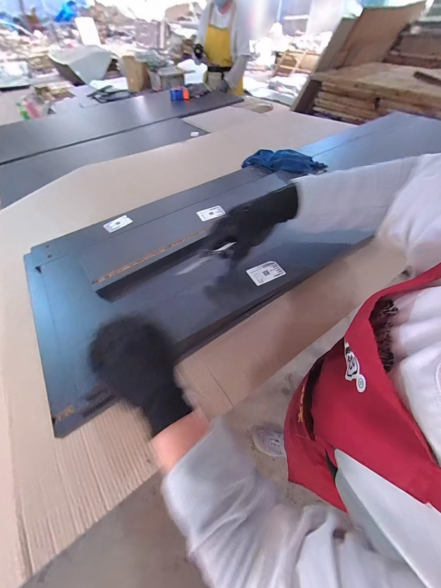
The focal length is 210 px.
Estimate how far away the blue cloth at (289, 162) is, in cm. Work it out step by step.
Edges: (247, 158), (327, 166)
True size ≈ 23.9 cm
Size in the image = √((327 - 247)² + (166 - 158)²) = 80 px
Distance from the camera = focal length × true size / size in the image = 210 × 23.9 / 80 = 62.7 cm
